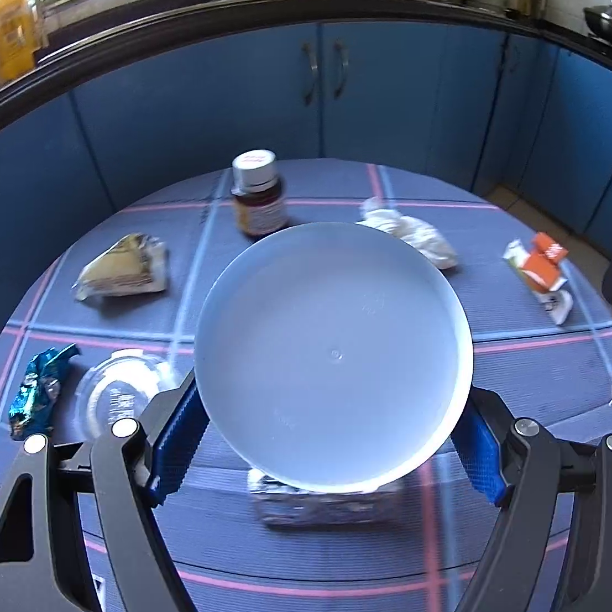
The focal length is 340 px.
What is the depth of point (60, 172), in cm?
31.8
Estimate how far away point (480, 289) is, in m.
0.253
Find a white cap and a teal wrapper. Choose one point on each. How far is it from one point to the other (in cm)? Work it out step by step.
White cap: at (254, 166), depth ≈ 24.5 cm
Teal wrapper: at (45, 383), depth ≈ 17.2 cm
Gap in the image plane ≈ 21.5 cm
Depth gap = 24.5 − 17.2 = 7.3 cm
Total distance = √(gap in the image plane² + depth gap²) = √(21.5² + 7.3²) = 22.7 cm
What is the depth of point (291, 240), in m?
0.093
